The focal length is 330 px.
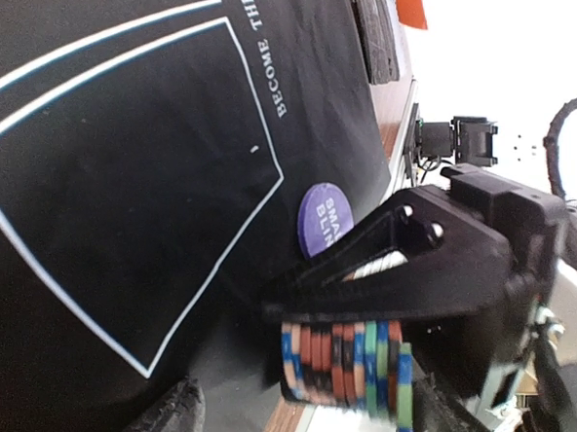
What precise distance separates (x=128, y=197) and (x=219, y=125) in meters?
0.042

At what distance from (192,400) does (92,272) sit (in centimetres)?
4.9

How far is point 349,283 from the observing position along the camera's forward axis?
0.313 ft

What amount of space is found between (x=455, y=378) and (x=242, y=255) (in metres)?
0.091

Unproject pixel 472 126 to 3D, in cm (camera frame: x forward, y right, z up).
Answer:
(42.8, 27.4, 13.9)

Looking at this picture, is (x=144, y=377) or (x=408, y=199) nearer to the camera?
(x=144, y=377)

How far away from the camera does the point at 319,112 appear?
0.170 metres

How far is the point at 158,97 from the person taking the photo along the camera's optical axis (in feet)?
0.265

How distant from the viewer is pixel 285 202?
0.470ft

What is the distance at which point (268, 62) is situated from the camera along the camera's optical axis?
0.127 meters

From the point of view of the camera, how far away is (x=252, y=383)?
0.120 m

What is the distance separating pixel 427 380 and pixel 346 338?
28 millimetres

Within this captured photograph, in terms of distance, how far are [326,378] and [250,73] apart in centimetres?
11.0

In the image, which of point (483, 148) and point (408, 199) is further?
point (483, 148)

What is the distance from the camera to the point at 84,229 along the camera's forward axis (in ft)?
0.208

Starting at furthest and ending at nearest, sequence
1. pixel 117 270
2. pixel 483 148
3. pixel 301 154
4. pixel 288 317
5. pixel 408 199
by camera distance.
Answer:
pixel 483 148 → pixel 301 154 → pixel 408 199 → pixel 288 317 → pixel 117 270

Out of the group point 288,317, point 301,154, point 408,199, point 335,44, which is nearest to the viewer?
point 288,317

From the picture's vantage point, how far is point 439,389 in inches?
3.02

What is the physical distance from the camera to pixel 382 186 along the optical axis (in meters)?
0.259

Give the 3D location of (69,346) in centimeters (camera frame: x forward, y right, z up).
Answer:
(5.7, -4.9, -2.8)

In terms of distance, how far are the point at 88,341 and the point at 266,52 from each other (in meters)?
0.121

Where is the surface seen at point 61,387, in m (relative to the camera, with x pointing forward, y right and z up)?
(0.053, -0.051, -0.037)

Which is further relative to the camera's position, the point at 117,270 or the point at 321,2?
the point at 321,2
